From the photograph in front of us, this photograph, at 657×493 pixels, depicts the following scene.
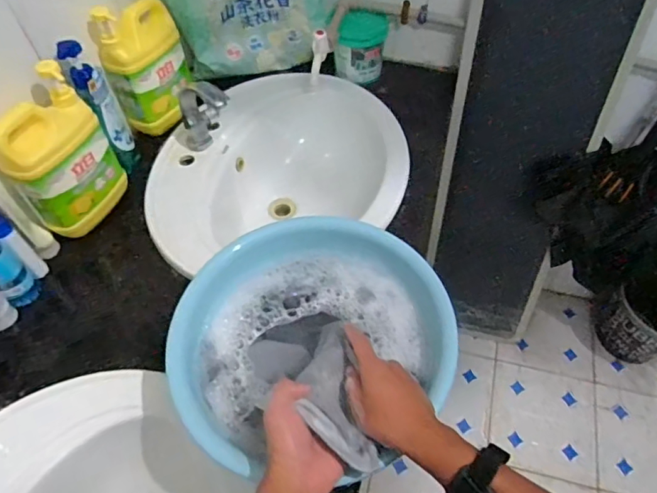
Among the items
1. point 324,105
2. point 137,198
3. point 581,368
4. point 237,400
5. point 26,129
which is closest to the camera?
point 237,400

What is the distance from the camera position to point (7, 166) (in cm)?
69.6

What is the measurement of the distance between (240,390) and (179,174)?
45.7 centimetres

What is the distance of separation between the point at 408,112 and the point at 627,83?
47.4 centimetres

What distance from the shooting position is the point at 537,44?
108.6 cm

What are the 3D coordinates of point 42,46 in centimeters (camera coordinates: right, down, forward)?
(-41.3, -29.5, 75.0)

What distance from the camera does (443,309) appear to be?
2.001ft

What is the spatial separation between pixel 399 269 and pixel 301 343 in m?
0.165

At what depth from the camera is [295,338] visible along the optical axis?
65.9 centimetres

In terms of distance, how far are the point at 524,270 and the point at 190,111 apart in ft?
3.253

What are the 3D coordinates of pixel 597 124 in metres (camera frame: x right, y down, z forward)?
(0.610, -0.276, 1.037)

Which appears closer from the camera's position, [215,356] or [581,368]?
[215,356]

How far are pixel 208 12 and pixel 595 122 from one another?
842mm

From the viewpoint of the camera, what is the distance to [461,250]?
1.467 metres

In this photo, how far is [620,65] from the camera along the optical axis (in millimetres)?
931

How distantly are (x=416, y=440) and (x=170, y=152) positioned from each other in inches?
27.58

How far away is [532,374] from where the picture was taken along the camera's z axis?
1.447 meters

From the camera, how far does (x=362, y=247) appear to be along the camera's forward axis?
2.289 ft

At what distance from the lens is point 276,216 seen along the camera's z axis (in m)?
1.040

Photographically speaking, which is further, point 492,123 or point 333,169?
point 492,123

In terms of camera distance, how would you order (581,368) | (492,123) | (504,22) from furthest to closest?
(581,368)
(492,123)
(504,22)

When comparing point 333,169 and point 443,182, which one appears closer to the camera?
point 333,169

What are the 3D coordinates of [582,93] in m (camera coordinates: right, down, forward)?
(0.570, -0.340, 1.026)
